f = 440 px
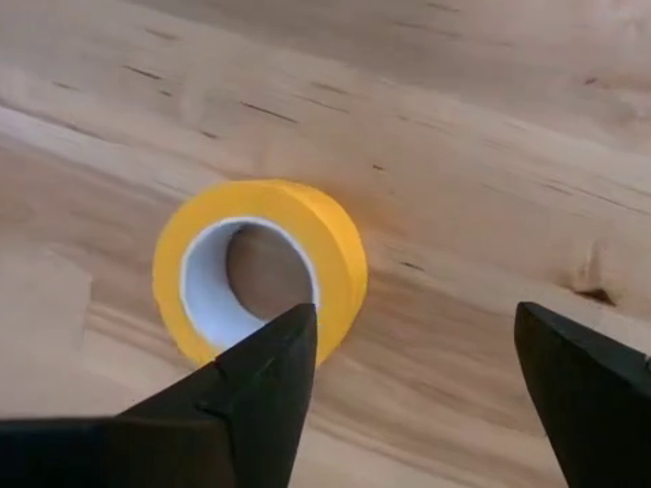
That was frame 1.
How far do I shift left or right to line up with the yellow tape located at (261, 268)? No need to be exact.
53mm to the left
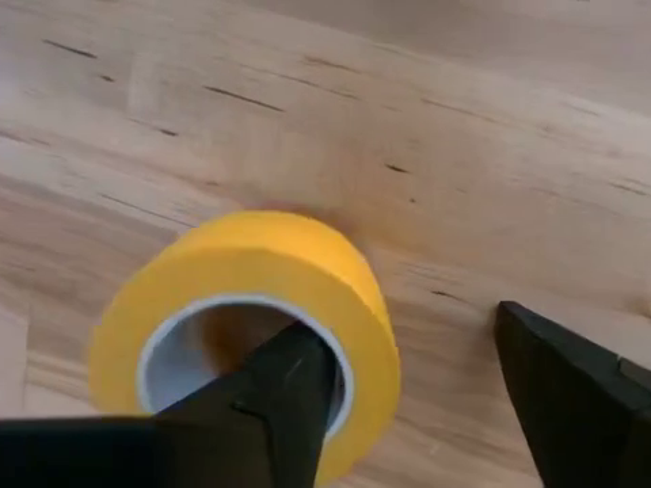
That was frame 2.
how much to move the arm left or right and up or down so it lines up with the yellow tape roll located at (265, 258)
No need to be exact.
32mm to the left, then 26mm up
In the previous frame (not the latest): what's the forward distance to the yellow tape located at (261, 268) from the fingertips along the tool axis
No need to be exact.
About 43mm
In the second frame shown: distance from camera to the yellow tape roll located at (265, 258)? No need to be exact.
About 79mm
